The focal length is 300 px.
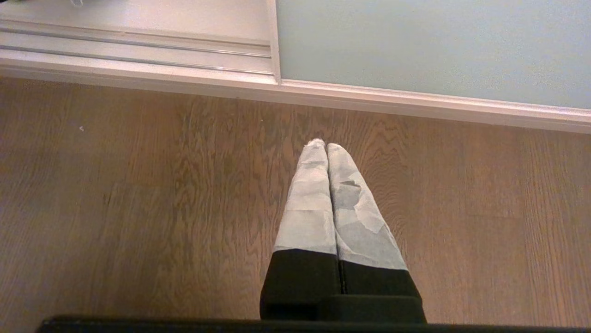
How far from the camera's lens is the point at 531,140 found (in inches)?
27.59

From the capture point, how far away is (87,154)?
2.152 feet

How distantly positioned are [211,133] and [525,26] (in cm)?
59.4

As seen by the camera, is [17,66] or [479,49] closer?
[479,49]

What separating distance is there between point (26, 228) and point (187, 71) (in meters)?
0.472

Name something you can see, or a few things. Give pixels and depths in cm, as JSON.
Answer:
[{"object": "wood floor", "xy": [138, 207], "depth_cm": 63.6}, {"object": "door panel", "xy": [434, 46], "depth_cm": 47.5}]

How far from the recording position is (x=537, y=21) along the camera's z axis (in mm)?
411

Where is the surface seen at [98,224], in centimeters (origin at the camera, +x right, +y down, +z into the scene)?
(-42.2, 12.0, 62.5)

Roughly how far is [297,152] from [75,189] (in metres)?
0.488

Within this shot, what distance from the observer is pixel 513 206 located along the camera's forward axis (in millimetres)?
672

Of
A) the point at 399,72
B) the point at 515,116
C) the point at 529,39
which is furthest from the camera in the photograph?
the point at 515,116

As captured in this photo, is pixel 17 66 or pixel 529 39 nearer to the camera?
pixel 529 39

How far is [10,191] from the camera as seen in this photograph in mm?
633

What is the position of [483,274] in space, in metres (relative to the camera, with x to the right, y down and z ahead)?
(0.406, 0.233, 0.642)

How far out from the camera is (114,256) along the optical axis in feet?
2.011

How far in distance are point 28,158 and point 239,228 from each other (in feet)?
1.626

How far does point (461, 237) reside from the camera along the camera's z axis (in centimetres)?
65.4

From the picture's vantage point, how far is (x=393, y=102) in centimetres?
64.1
